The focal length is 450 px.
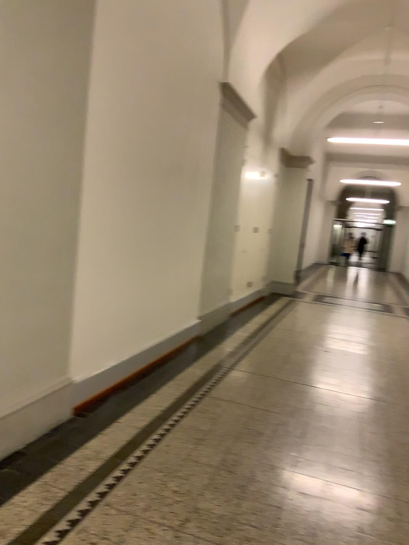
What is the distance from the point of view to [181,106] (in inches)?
159

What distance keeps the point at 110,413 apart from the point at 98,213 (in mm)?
1389

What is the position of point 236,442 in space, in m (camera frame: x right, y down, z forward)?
(0.21, 1.14, 2.93)

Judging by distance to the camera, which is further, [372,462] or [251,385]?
[251,385]

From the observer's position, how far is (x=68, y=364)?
2939mm

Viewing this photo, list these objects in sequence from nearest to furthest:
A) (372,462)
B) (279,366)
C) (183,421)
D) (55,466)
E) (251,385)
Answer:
(55,466), (372,462), (183,421), (251,385), (279,366)

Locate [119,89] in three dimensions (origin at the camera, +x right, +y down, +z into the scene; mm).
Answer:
(-573, -1204, 3072)

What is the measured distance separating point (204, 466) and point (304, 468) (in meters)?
0.61

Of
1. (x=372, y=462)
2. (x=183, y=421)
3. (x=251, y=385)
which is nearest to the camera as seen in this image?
(x=372, y=462)

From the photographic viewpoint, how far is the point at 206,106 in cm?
466

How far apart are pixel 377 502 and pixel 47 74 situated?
9.55ft

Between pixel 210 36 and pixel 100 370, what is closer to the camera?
pixel 100 370

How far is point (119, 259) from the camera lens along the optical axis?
3400 mm

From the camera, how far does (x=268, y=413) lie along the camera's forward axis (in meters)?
3.46

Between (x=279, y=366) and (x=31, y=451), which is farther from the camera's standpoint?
(x=279, y=366)

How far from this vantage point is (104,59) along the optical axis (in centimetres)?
287

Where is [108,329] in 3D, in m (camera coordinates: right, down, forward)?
(-0.71, 0.48, 3.40)

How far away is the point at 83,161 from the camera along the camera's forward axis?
281 centimetres

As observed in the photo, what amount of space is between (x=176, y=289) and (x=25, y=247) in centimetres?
227

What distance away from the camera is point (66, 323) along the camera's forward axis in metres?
2.87

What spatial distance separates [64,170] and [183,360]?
252 centimetres

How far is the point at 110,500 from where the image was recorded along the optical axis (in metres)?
2.23

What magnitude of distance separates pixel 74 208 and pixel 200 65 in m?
2.35
